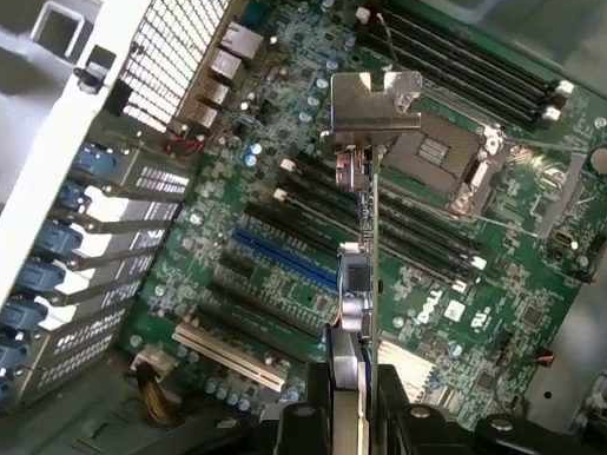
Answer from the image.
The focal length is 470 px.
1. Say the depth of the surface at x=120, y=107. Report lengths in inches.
roughly 8.3 in
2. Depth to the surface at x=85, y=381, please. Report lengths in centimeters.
roughly 29.4 cm
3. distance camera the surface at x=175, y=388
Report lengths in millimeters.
roughly 326 mm
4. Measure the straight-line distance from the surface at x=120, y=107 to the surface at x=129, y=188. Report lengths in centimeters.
roughly 4.3 cm
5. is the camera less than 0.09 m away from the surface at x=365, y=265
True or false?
false
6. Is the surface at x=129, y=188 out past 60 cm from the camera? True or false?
false
